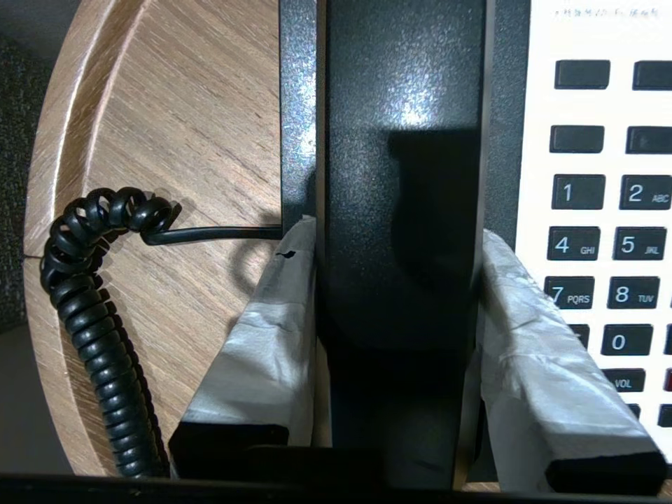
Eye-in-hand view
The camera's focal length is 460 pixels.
**Question:** The spot at (x=180, y=275) nearer to the lens than the spot at (x=361, y=129)?
**Answer:** No

**Question:** How far is the spot at (x=119, y=361) from me, looking through this camera? Use a full sentence.
**Answer:** The spot at (x=119, y=361) sits 17.4cm from the camera.

**Question:** Tell me how much more distant the spot at (x=152, y=258) is than the spot at (x=298, y=243). Use a full sentence.
**Answer:** The spot at (x=152, y=258) is more remote from the camera than the spot at (x=298, y=243) by 8.1cm.

**Question:** Along the viewing direction, how far away is the spot at (x=397, y=302)? Use a full sentence.
**Answer:** The distance from the camera to the spot at (x=397, y=302) comes out to 8.9cm.

**Question:** How much distance separates the camera from the spot at (x=31, y=276)? Use a full sentence.
**Answer:** Relative to the camera, the spot at (x=31, y=276) sits at a depth of 17.3cm.

**Question:** Estimate the distance that separates the spot at (x=152, y=258) and the spot at (x=31, y=276). Use a full sentence.
**Answer:** Taking depth into account, the spot at (x=152, y=258) and the spot at (x=31, y=276) are 4.4cm apart.

